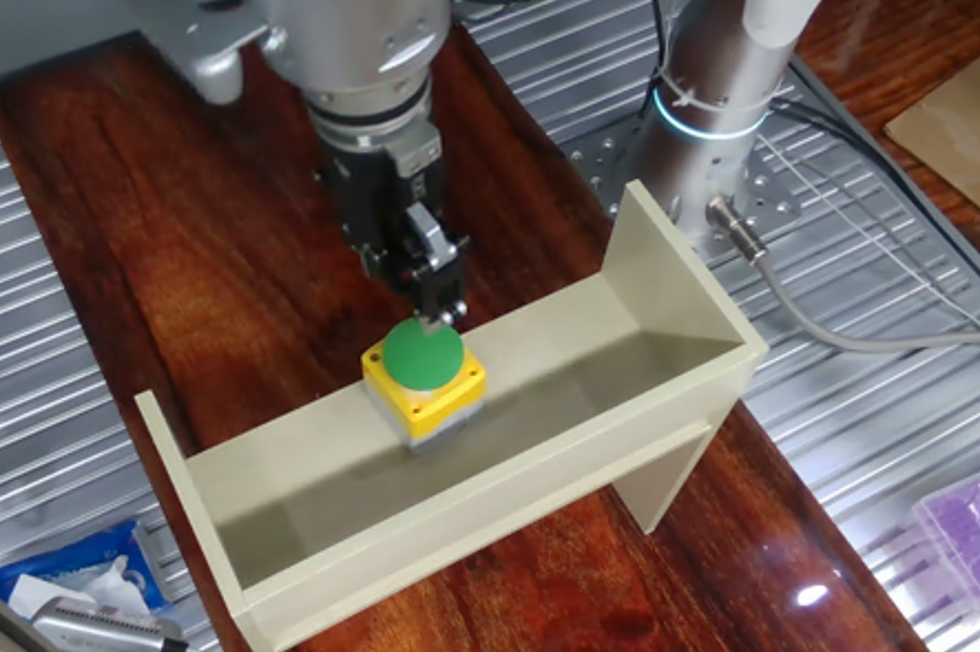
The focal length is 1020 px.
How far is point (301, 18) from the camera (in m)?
0.45
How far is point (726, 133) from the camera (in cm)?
107.3
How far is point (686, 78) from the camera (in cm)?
102.9
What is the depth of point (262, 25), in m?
0.47
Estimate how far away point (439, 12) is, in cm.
48.3
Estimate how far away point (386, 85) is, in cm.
48.6
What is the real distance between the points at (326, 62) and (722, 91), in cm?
65.5
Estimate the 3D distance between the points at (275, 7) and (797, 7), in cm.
64.4
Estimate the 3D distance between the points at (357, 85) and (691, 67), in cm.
62.8
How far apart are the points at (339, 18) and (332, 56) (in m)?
0.02
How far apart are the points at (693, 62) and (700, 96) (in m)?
0.04
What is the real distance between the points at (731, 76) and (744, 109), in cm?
5.4
